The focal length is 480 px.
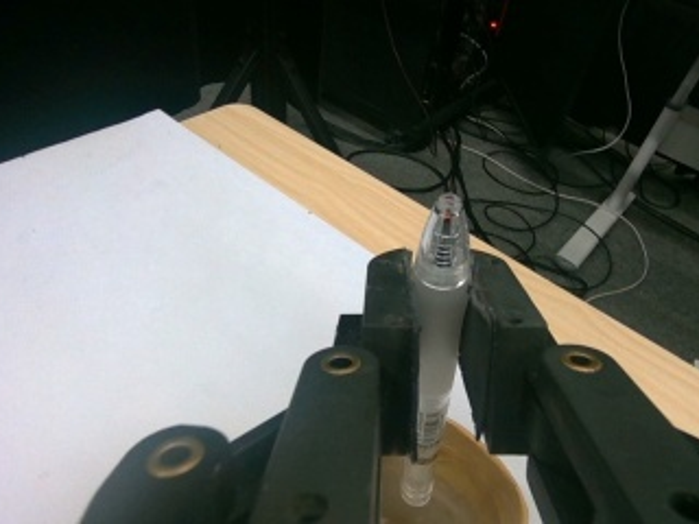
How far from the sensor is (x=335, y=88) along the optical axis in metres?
1.691

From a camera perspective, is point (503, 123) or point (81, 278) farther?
point (503, 123)

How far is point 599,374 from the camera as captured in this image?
0.064 m

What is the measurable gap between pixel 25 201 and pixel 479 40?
170.1 cm

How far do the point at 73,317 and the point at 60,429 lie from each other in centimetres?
7.3

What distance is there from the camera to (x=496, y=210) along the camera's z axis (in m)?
1.485

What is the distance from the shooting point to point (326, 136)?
1429 millimetres

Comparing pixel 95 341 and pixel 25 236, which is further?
pixel 25 236

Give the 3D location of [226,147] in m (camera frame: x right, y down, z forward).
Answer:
(-0.119, -0.112, 0.474)

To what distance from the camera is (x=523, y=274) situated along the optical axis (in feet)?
1.286

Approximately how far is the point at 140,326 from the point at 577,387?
0.289 metres

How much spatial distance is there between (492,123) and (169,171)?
5.613ft

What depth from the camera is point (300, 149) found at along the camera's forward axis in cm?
48.6

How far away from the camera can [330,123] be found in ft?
5.667

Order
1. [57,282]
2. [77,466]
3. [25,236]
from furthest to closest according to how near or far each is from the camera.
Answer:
[25,236]
[57,282]
[77,466]

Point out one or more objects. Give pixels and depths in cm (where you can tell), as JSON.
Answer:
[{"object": "round wooden cup", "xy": [486, 485], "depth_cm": 18.7}, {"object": "clear frosted pen", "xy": [437, 317]}]

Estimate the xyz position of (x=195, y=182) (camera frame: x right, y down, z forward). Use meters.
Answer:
(-0.125, -0.066, 0.403)

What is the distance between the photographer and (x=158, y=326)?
304 millimetres
